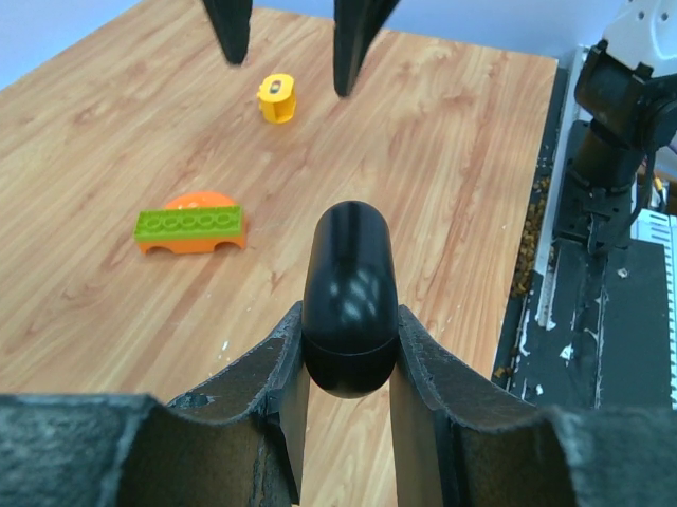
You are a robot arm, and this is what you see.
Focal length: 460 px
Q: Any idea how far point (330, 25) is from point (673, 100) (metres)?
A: roughly 0.526 m
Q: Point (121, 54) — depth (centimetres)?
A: roughly 69.5 cm
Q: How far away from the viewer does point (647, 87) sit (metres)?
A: roughly 0.362 m
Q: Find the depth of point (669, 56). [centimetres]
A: roughly 34.7 cm
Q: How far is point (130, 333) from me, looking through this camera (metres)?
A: roughly 0.392 m
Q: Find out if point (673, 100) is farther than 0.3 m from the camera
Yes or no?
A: yes
